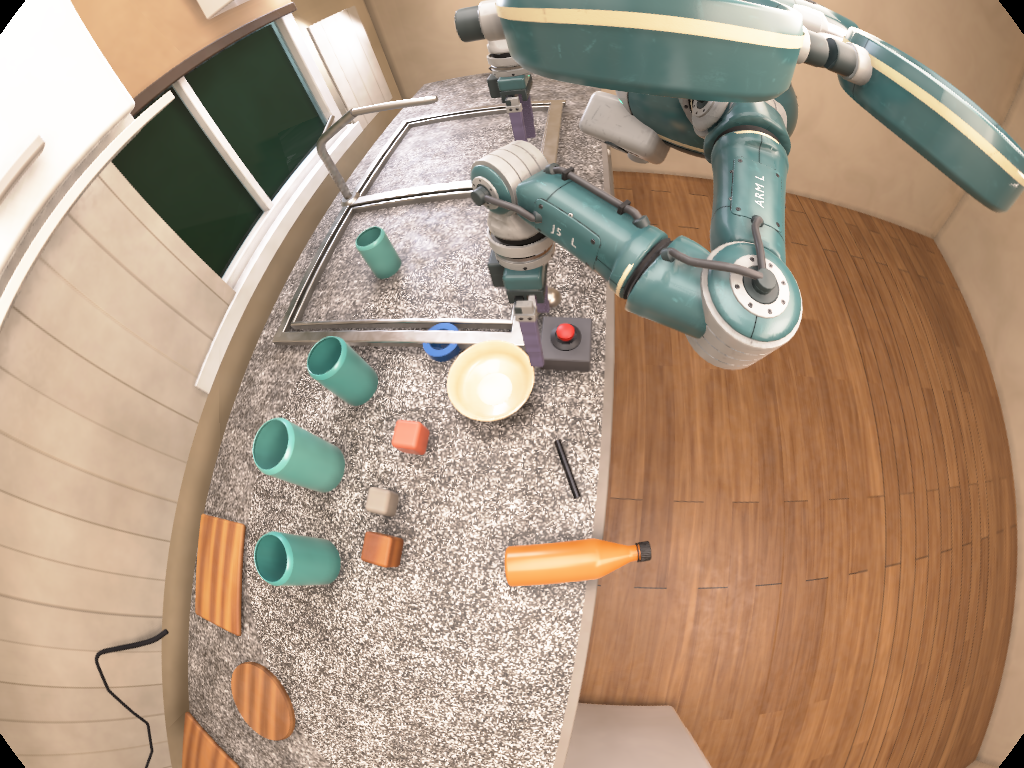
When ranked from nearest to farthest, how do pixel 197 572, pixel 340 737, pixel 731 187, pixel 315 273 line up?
pixel 731 187 < pixel 340 737 < pixel 197 572 < pixel 315 273

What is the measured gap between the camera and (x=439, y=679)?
1.528 ft

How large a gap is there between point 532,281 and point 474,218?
0.621m

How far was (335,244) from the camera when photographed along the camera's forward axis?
94.0 cm

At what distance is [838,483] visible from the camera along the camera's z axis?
1.190m

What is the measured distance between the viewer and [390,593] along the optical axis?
1.774 feet

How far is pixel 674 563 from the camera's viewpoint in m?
1.234

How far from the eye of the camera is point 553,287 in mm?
744

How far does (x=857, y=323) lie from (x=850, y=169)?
1243mm

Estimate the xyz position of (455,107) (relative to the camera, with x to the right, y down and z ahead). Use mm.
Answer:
(-236, -1153, 1250)

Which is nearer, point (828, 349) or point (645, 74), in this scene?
point (645, 74)

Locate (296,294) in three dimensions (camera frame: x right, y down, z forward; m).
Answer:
(-0.571, -0.237, 0.858)

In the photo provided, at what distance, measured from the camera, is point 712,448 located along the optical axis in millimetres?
1393

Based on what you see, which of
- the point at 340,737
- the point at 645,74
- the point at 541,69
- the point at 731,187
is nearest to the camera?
the point at 645,74

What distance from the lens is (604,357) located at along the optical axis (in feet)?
2.161

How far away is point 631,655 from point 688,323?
142.1 centimetres

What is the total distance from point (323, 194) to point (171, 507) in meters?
1.409

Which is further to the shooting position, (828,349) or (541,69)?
(828,349)

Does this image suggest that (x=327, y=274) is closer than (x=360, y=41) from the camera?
Yes

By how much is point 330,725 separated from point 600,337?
920 mm

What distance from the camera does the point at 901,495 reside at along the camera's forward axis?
105.9cm

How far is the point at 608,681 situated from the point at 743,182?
5.117 feet

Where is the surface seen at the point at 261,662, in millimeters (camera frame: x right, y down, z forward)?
(-519, 577, 495)
